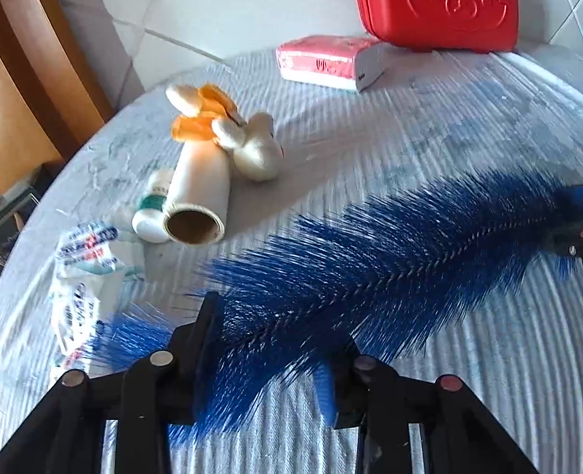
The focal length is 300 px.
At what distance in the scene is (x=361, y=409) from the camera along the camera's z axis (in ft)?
0.223

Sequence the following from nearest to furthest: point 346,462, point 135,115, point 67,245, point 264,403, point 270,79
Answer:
1. point 346,462
2. point 264,403
3. point 67,245
4. point 270,79
5. point 135,115

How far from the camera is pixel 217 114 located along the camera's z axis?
0.646 feet

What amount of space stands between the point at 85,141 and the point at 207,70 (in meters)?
0.307

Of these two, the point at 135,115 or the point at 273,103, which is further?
the point at 135,115

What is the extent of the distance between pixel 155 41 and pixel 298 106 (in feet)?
1.328

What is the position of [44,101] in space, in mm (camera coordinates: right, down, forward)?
(-494, -275, 396)

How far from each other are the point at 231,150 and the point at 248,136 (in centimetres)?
1.9

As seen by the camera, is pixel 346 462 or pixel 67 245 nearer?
pixel 346 462

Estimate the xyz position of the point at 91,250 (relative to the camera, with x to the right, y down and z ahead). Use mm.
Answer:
(-161, 12, 202)

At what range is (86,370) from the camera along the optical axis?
0.137 meters

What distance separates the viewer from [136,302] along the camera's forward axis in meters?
0.192

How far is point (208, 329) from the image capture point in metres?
0.092

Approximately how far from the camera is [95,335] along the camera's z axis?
152 millimetres

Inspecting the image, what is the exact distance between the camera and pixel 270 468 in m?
0.116

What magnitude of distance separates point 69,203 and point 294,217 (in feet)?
0.983

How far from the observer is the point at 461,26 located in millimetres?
324
